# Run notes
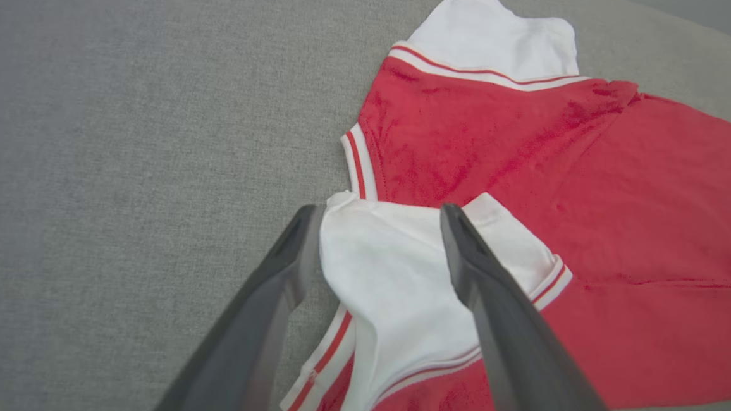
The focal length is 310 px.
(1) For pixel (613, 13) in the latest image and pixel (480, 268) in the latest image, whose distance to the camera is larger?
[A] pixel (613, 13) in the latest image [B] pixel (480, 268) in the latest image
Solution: A
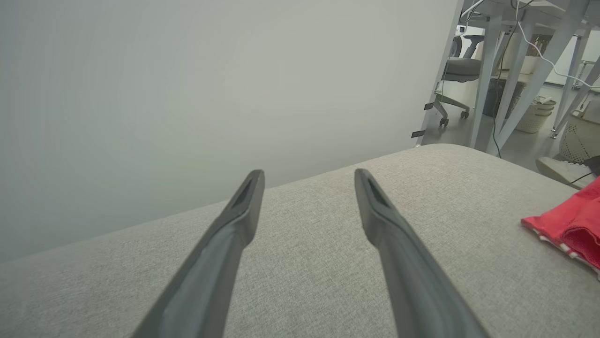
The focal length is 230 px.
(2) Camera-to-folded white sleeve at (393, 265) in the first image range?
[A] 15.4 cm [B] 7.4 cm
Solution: A
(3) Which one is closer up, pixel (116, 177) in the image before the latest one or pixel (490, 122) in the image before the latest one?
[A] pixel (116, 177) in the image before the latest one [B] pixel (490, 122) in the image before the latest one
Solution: A
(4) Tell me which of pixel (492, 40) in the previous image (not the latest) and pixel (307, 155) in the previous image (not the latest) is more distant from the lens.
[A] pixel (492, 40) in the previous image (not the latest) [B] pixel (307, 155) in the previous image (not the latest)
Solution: A
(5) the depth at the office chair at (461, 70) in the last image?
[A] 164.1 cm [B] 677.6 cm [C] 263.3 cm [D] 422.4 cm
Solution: A
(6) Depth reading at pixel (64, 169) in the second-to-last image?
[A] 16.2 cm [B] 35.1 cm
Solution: A
